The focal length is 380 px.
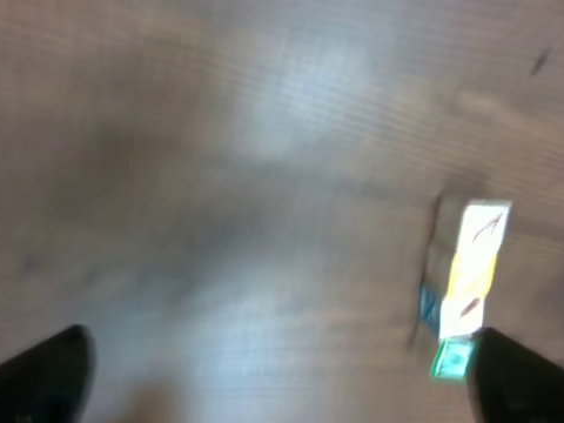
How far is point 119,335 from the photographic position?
0.258m

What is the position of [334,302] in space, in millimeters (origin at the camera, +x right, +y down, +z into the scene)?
(38, 66, 275)

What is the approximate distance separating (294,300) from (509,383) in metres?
0.196

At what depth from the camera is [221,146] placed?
0.768 ft

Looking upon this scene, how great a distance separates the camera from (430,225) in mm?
269

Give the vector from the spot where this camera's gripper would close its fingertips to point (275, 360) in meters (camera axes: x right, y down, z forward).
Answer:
(-0.002, 0.076, 0.186)

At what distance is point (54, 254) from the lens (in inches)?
9.33

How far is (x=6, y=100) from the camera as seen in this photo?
21.0 centimetres

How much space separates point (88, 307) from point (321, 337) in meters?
0.163

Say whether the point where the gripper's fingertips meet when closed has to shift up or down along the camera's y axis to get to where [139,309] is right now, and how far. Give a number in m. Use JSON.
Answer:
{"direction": "down", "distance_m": 0.032}

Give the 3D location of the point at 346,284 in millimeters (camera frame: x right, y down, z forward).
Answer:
(46, 52, 273)

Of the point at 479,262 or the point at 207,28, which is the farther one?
the point at 479,262

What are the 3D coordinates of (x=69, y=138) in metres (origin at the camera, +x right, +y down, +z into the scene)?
(-0.124, -0.043, 0.220)

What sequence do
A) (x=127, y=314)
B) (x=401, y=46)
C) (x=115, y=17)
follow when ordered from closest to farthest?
(x=115, y=17) → (x=401, y=46) → (x=127, y=314)

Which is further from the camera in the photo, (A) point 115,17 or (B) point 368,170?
(B) point 368,170

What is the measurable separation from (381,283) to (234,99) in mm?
163

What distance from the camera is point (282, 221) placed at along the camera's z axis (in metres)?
0.253

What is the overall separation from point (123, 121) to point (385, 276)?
7.96 inches

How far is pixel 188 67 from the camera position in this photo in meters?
0.220

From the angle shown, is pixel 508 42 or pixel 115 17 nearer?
pixel 115 17

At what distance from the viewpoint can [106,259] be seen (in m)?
0.243

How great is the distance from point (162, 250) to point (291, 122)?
11.6cm

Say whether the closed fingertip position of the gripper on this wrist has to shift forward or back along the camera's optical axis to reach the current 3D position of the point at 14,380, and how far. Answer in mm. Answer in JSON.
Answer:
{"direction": "back", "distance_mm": 28}

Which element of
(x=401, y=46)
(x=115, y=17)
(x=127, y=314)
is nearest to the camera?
(x=115, y=17)

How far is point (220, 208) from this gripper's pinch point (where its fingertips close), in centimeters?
15.8

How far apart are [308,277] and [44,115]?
19.2 centimetres

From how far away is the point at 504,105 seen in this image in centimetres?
25.4
